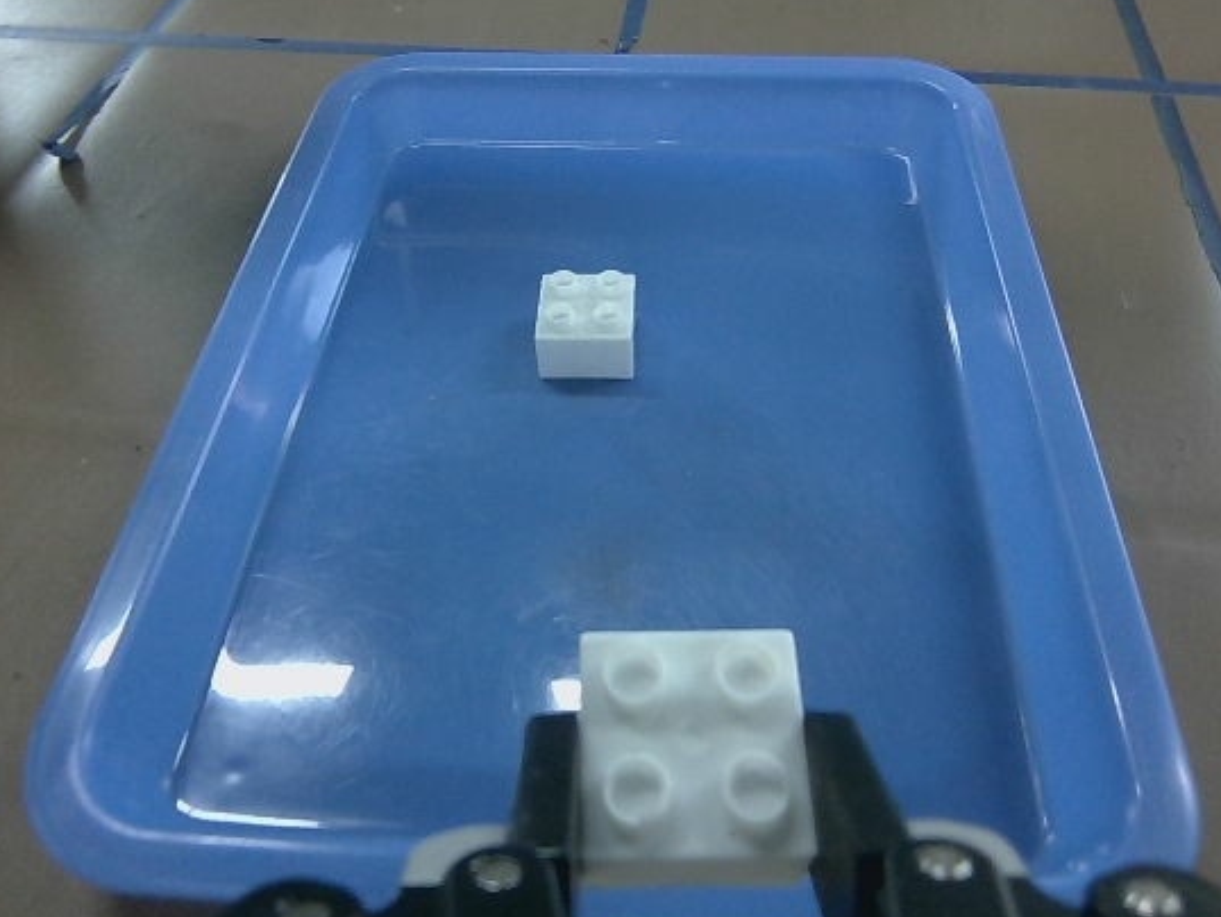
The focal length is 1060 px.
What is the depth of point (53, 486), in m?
0.326
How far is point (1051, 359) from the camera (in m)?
0.302
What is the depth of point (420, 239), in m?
0.399
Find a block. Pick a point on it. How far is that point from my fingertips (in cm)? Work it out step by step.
Where the fingertips would meet: pixel (690, 779), depth ≈ 16.0 cm
Block: pixel (691, 718), depth ≈ 15.1 cm
Forward = object depth − fingertip depth = 15.1 − 16.0 = -0.9 cm
Right of the fingertips ≈ -0.1 cm
Down from the fingertips ≈ -1.2 cm
Distance = √(forward² + right² + down²) = √((-0.9)² + (-0.1)² + (-1.2)²) = 1.5 cm
